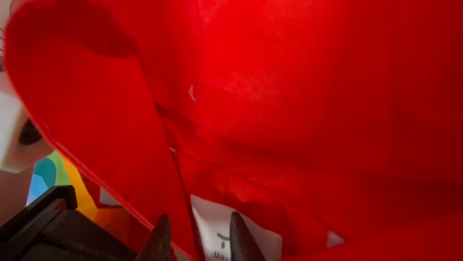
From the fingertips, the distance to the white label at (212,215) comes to 0.008 meters.
